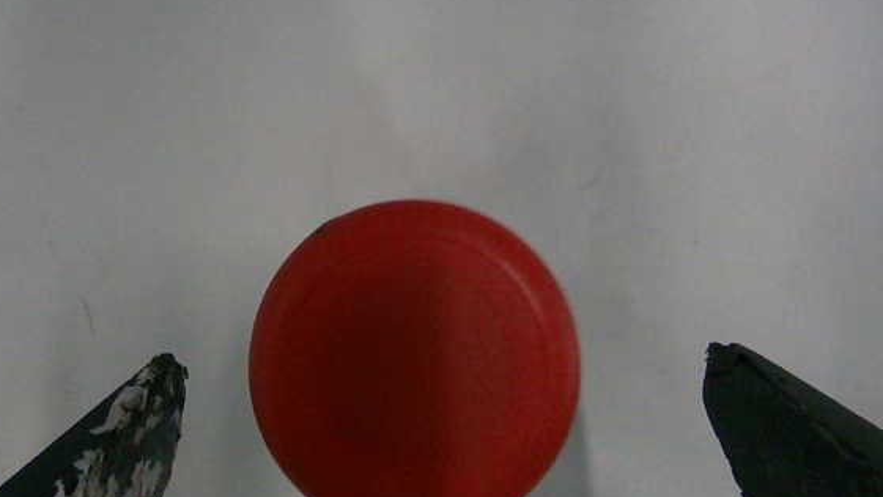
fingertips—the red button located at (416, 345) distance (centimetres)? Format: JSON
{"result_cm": 2.4}
